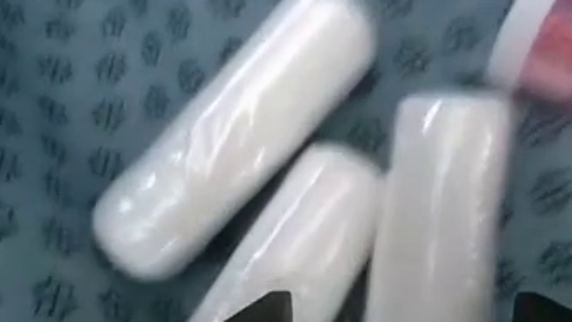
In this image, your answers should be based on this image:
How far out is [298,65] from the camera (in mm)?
134

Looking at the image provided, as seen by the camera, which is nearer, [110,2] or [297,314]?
[297,314]

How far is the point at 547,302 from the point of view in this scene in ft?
0.304

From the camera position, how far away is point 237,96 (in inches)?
5.21

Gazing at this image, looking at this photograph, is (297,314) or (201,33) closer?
(297,314)

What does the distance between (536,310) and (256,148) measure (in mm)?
71

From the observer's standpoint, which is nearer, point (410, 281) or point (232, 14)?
point (410, 281)

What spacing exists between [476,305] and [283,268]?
0.043 metres

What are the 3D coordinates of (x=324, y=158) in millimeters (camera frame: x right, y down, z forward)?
(9, 0, 131)

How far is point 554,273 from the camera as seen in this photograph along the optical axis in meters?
0.121

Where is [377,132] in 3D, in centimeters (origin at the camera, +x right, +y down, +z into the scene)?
(2.4, -0.7, 14.5)

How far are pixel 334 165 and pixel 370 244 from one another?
0.067ft

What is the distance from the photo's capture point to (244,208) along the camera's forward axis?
5.63 inches

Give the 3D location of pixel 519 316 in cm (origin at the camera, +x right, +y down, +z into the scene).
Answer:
(4.3, 2.9, 9.7)

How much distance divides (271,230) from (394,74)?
0.177ft

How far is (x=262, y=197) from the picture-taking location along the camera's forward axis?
0.467 ft

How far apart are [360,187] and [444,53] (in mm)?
44

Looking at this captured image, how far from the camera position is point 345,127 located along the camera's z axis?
0.149 metres

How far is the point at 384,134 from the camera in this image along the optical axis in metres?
0.144

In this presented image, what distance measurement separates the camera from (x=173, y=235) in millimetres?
127
